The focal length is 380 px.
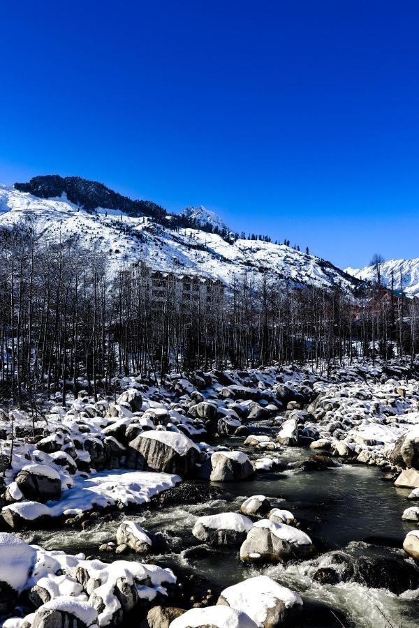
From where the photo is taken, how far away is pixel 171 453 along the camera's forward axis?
687 inches

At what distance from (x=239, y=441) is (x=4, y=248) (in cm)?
2053

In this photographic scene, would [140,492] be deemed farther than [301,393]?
No

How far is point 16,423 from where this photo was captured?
779 inches

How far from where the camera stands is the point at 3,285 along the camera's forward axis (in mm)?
27031

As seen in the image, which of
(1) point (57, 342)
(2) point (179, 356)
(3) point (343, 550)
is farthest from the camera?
(2) point (179, 356)

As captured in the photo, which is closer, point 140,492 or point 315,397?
point 140,492

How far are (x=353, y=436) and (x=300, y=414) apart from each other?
7.25m

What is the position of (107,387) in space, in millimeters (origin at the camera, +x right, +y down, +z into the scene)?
(-8142, 5863, 30594)

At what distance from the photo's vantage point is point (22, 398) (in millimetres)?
18719

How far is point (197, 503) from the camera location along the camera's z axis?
1430 centimetres

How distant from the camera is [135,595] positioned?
26.1ft

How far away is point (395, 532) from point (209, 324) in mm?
47003

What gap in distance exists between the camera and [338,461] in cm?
1947

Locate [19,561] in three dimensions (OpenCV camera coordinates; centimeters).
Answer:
(-425, 555, 862)

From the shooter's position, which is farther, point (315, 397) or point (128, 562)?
point (315, 397)

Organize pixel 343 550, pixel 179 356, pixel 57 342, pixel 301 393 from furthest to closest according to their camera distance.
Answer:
pixel 179 356, pixel 301 393, pixel 57 342, pixel 343 550

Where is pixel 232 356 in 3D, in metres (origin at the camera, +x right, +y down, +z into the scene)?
(3.36, 6.36, 56.97)

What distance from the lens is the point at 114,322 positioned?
54.8 meters

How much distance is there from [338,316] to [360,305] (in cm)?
890

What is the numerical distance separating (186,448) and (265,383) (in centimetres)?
2276

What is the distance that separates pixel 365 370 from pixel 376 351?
2097cm

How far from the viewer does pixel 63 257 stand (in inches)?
1192
